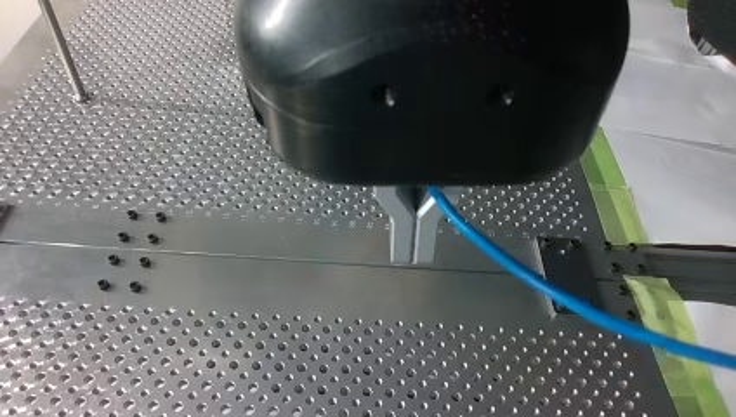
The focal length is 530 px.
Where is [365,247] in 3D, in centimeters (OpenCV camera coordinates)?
(-1.0, 2.5, 57.4)

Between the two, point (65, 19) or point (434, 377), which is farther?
point (65, 19)

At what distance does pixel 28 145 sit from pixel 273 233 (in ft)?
1.057

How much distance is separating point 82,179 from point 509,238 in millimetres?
489

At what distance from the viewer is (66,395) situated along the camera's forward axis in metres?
0.445

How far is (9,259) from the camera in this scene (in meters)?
0.524

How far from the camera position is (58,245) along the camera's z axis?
1.775ft

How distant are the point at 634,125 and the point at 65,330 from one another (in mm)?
752

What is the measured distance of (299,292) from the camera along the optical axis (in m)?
0.530

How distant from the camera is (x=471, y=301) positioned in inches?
21.28

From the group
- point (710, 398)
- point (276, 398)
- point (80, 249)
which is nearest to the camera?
point (276, 398)

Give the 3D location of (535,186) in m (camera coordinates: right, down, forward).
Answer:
(0.201, -0.048, 0.658)

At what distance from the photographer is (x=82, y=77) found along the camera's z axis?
71.8 centimetres

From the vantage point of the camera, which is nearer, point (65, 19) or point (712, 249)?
point (712, 249)

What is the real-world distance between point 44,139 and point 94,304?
0.259 meters

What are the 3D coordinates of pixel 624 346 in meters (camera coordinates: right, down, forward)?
(0.246, 0.120, 0.522)

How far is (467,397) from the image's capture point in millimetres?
474

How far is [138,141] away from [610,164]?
23.69 inches

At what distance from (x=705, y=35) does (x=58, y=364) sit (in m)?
1.134

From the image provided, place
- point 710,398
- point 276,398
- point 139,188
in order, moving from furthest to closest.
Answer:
1. point 139,188
2. point 710,398
3. point 276,398

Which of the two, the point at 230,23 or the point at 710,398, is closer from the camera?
the point at 710,398

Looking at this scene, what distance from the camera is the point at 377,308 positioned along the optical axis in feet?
1.725

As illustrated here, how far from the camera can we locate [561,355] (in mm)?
509
